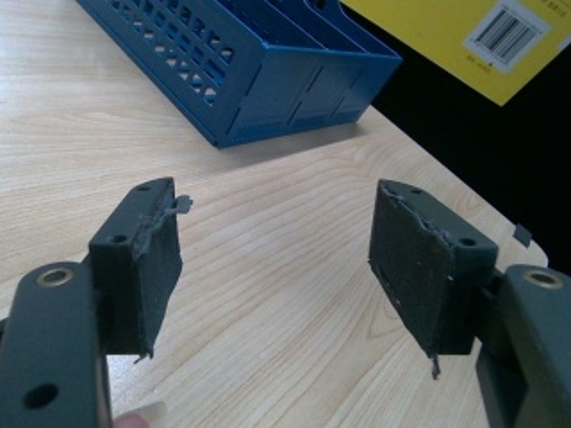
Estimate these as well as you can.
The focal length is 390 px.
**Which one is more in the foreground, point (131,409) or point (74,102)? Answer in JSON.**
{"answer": "point (131,409)"}

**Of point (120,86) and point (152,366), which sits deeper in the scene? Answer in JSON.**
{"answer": "point (120,86)"}

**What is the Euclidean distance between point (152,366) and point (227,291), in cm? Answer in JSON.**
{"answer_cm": 6.1}

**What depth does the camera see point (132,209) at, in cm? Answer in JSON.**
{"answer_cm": 8.8}

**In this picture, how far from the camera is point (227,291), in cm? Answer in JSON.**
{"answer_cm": 21.6}

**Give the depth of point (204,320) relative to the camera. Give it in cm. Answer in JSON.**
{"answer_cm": 19.6}

